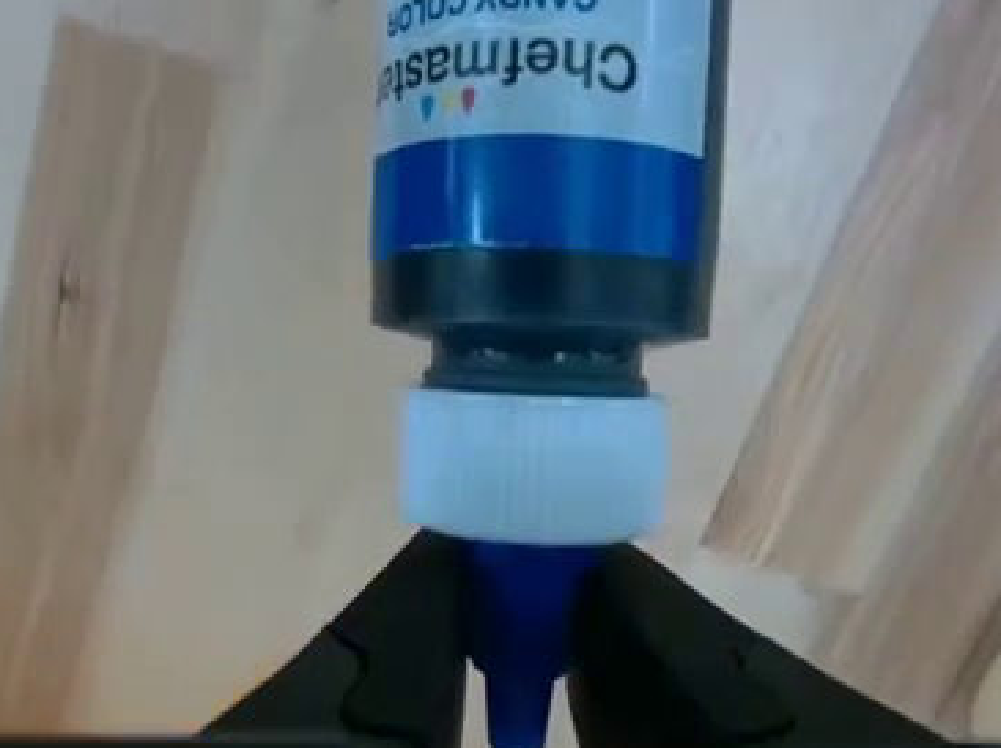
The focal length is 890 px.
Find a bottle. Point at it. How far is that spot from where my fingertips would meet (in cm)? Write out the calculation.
Where the fingertips would meet: pixel (516, 559), depth ~ 10.9 cm
Bottle: pixel (555, 6), depth ~ 7.7 cm
Forward = object depth - fingertip depth = 7.7 - 10.9 = -3.2 cm
Right of the fingertips ~ 0.0 cm
Down from the fingertips ~ -5.4 cm
Straight-line distance = sqrt(forward**2 + right**2 + down**2) = sqrt((-3.2)**2 + 0.0**2 + (-5.4)**2) = 6.3 cm
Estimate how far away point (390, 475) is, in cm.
21.8
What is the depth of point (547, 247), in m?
0.08
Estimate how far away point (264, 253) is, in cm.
20.4
